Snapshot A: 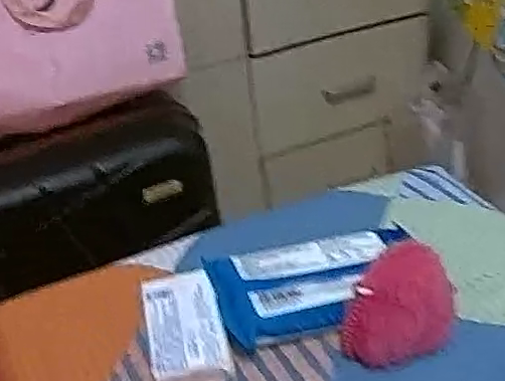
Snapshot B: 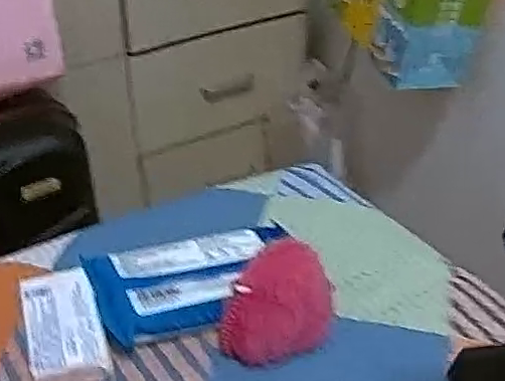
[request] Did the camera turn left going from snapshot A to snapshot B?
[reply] No
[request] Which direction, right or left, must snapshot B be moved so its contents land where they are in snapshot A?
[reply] Right
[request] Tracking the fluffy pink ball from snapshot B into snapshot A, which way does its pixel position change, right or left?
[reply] Right
